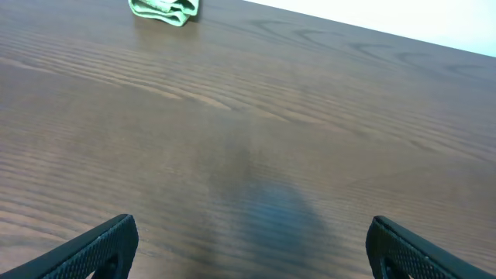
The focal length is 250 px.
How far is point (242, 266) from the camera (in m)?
0.200
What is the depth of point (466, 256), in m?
0.238
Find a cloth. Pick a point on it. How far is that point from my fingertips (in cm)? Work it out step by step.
Where the fingertips would meet: at (247, 229), depth ≈ 9.5 cm
Cloth: at (171, 11), depth ≈ 42.0 cm
Forward = object depth - fingertip depth = 42.0 - 9.5 = 32.5 cm
Right of the fingertips ≈ -13.0 cm
Down from the fingertips ≈ -25.0 cm
Distance = sqrt(forward^2 + right^2 + down^2) = sqrt(32.5^2 + (-13.0)^2 + (-25.0)^2) = 43.0 cm
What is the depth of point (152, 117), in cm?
28.2
